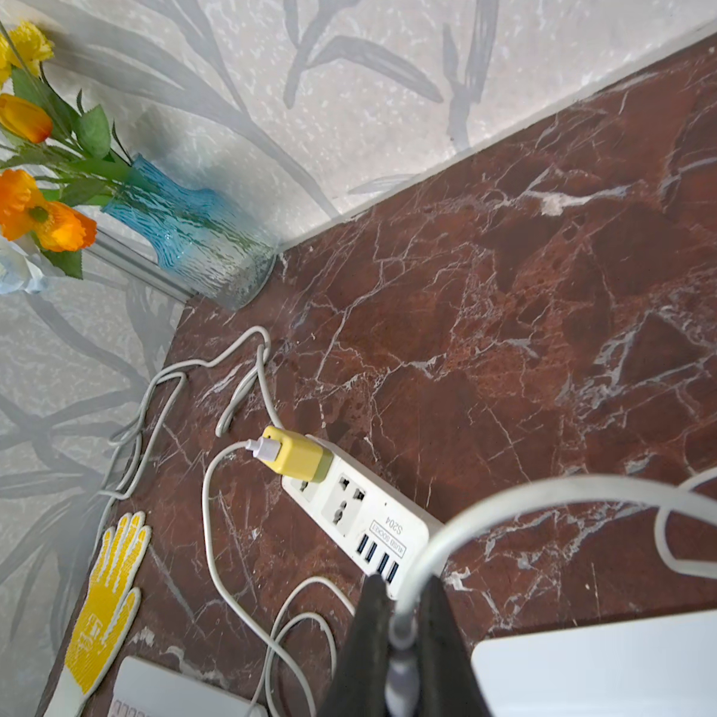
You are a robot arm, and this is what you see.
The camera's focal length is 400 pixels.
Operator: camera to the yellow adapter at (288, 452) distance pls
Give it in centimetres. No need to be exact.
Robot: 30 centimetres.
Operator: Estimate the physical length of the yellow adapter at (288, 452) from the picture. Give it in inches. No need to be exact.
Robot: 3 inches.
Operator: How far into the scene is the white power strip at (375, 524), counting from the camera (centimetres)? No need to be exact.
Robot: 28 centimetres.
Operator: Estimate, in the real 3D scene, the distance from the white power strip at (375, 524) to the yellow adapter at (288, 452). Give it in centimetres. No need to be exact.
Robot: 8 centimetres.
